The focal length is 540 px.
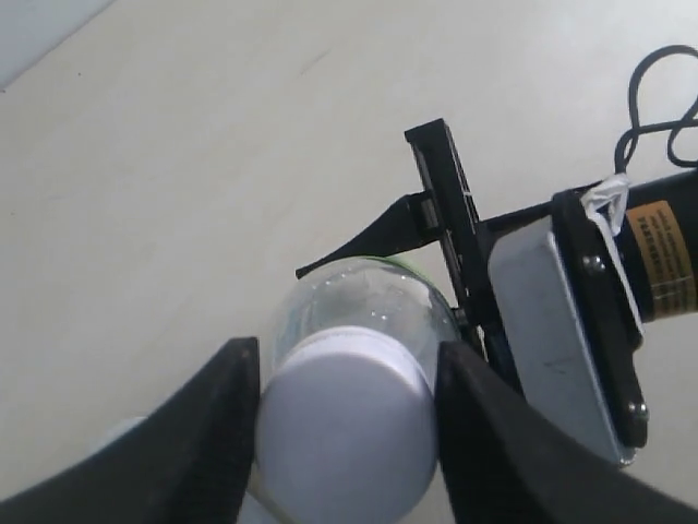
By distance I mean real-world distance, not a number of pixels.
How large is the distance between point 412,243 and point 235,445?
15.7 centimetres

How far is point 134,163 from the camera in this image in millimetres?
359

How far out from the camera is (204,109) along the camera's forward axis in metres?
0.372

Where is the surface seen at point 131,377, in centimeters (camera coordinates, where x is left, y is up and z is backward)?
(12.7, -8.3, -31.9)

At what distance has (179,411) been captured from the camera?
0.081 metres

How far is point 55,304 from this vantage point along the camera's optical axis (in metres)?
0.330

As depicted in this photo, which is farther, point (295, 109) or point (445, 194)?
point (295, 109)

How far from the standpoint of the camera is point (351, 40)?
1.287ft

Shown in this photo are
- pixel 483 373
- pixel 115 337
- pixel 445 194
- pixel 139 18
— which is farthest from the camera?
pixel 139 18

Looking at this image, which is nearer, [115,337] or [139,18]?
[115,337]

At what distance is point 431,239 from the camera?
0.244 m

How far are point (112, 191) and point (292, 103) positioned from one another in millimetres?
133

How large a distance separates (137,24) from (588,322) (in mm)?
366

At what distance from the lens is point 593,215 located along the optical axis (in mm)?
184

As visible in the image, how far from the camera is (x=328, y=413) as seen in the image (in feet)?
0.280

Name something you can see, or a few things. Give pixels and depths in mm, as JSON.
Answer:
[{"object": "bottle cap", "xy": [349, 436], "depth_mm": 84}]

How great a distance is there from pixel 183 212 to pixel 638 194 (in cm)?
26.0

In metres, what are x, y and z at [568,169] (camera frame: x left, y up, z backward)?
(-0.151, 0.046, -0.368)
